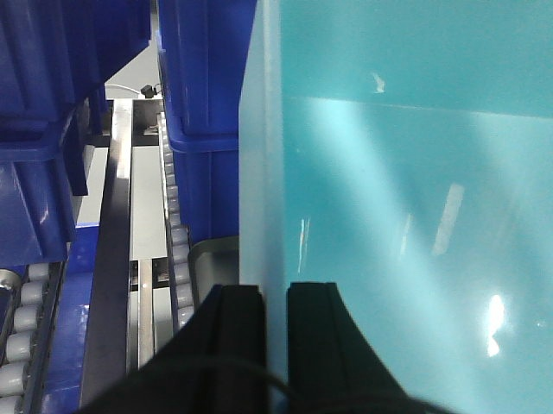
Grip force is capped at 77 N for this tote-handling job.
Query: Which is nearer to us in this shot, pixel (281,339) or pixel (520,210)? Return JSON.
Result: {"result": "pixel (281,339)"}
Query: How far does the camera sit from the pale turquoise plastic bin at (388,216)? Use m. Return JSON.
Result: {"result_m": 0.222}
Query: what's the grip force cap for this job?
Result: 77 N
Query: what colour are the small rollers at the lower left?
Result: Light grey or off-white
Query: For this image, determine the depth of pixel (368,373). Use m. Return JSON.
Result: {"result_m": 0.078}
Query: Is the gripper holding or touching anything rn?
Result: The dark shapes at the bottom overlap the turquoise plastic, but I can't tell from this view whether they're gripping or touching it.
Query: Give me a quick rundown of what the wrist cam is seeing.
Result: A glossy turquoise plastic surface with a rounded edge fills the right side of the view, very close to the camera. Behind it on the left are dark blue plastic bins and metal rails with rows of light rollers. Dark, out-of-focus shapes sit at the bottom of the frame.
